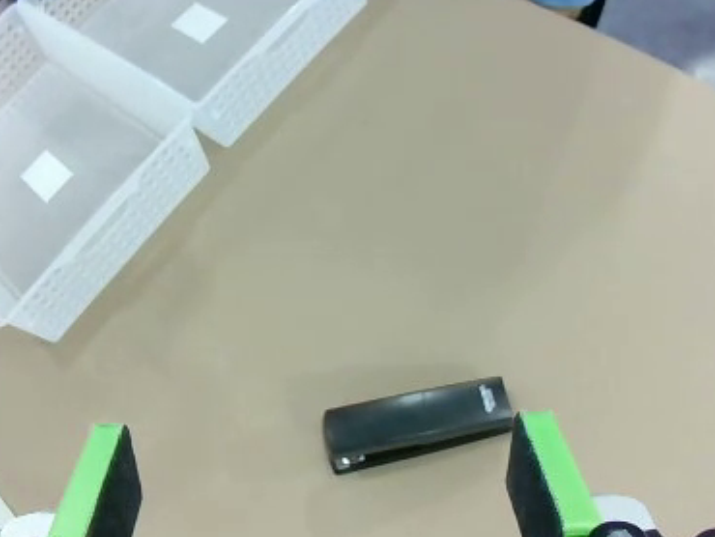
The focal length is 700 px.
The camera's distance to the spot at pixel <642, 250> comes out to 46.9 cm.
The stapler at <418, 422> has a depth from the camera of 41.0 cm.
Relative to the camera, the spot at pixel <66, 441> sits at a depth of 48.6 cm.
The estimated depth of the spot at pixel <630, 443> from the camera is 41.9 cm.
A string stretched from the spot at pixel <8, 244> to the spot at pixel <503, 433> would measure 44.4 cm.
